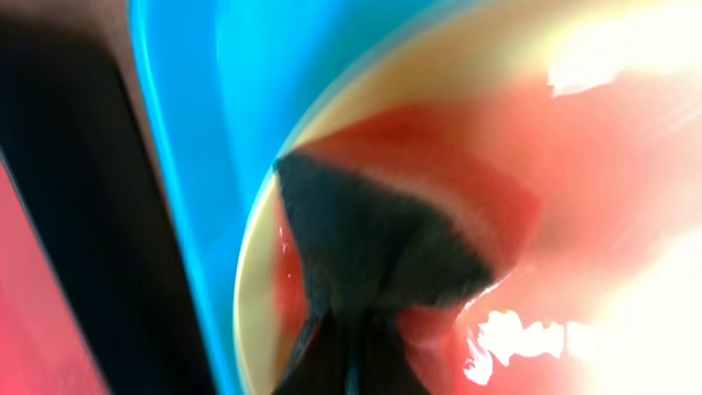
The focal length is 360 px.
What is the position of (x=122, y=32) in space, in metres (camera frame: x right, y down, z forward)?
(-0.075, -0.054, 0.115)

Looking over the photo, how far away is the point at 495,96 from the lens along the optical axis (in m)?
0.084

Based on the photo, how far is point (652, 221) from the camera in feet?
0.269

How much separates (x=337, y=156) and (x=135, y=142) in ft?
0.246

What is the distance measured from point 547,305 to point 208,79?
0.377 ft

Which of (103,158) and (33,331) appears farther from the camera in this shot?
(33,331)

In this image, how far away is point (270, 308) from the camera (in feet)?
0.370

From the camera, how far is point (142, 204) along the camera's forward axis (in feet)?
0.382

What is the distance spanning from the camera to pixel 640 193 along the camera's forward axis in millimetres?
81

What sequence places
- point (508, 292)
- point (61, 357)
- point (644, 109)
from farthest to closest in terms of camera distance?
point (61, 357) > point (508, 292) > point (644, 109)

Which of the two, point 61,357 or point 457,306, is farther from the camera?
point 61,357

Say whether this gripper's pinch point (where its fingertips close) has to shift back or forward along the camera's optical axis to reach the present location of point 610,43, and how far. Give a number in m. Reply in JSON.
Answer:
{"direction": "back", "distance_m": 0.020}

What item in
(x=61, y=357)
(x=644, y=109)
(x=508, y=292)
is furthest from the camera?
(x=61, y=357)

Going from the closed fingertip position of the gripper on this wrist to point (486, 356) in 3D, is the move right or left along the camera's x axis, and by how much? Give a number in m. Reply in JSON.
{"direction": "right", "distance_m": 0.041}

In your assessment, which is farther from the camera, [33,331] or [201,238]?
[33,331]

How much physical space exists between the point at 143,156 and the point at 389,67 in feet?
0.293

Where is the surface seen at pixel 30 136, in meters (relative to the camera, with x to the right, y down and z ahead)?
(-0.086, -0.017, 0.094)

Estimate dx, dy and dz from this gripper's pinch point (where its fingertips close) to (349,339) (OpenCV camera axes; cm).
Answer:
(0.0, -0.3, -1.7)

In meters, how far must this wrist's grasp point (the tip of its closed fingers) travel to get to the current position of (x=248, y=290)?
0.037

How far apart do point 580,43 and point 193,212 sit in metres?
0.111

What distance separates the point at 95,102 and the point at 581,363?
163 mm

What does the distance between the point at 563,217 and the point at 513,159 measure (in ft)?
0.063

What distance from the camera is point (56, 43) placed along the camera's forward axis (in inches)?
4.19

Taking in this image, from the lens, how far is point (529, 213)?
0.090m

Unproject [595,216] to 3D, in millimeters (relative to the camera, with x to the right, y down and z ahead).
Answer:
(59, 4, 86)

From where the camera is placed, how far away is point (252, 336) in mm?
114

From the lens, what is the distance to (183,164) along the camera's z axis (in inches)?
4.20
